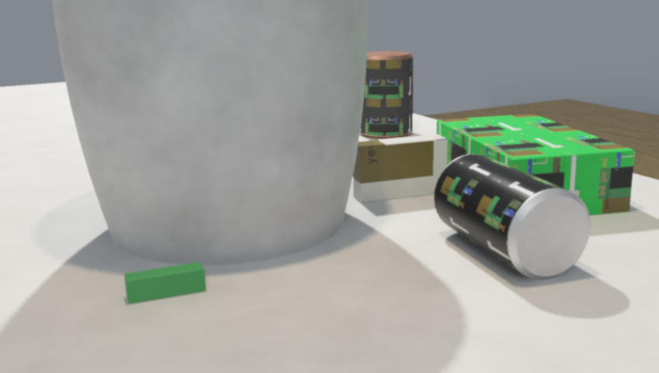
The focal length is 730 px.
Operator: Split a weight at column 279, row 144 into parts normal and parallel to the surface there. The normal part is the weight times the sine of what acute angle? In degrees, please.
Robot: 7 degrees.
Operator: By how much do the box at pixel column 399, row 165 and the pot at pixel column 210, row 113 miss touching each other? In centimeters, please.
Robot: 1.7 cm.
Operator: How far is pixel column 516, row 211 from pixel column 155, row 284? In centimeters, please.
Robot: 24.8 cm.
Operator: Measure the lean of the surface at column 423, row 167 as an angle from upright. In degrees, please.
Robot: 0 degrees.
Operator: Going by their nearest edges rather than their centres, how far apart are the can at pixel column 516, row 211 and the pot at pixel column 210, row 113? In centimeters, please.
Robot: 7.0 cm.
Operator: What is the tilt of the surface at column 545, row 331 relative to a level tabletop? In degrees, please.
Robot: 0 degrees.
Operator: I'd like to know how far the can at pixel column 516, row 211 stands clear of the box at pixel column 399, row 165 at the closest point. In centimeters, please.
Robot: 10.4 cm.
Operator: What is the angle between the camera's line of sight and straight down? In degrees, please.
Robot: 74 degrees.
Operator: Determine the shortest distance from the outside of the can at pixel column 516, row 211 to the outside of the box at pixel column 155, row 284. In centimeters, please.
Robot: 19.6 cm.
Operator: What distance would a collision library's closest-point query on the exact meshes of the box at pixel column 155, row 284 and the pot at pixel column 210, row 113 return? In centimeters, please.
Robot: 3.2 cm.
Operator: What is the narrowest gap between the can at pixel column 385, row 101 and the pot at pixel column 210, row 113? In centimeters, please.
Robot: 25.3 cm.
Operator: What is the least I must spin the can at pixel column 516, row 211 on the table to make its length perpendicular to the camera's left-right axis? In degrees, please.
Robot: 18 degrees.
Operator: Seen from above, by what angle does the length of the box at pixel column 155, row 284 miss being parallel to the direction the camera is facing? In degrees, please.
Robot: 69 degrees.
